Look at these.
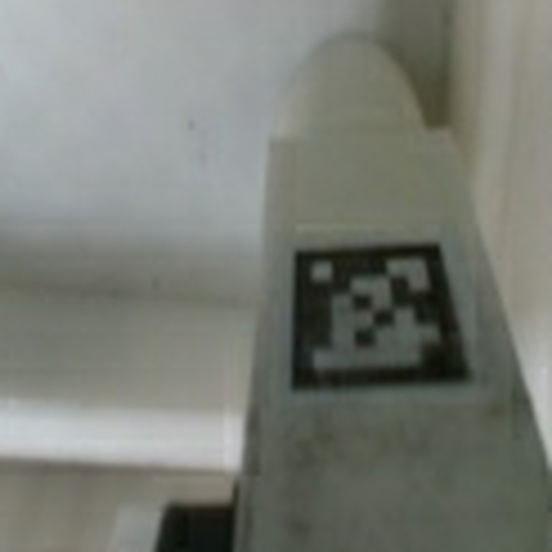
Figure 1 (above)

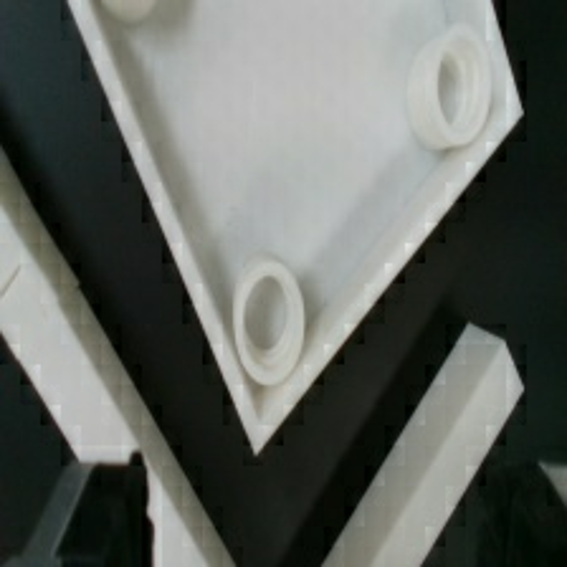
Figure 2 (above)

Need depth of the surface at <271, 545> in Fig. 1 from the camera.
It's roughly 62 millimeters from the lens.
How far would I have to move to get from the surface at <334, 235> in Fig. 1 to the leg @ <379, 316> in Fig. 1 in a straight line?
Approximately 12 millimeters.
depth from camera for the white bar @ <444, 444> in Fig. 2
It's 207 millimeters away.
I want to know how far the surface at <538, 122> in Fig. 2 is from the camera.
237 millimeters.
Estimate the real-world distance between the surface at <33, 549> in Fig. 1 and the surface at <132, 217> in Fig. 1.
Approximately 40 millimeters.
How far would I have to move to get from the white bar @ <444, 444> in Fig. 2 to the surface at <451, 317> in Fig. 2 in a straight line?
It's about 47 millimeters.
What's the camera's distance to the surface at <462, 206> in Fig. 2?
It's about 230 millimeters away.
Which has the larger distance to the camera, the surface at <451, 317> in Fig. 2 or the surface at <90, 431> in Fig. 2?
The surface at <451, 317> in Fig. 2 is the farther one.
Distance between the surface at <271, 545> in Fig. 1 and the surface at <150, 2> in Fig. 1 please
Close to 93 millimeters.
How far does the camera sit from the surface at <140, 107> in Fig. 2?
I'd estimate 190 millimeters.
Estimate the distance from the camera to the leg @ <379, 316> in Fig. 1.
It's roughly 79 millimeters from the lens.
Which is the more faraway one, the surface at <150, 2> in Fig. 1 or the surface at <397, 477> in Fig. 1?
The surface at <150, 2> in Fig. 1 is more distant.
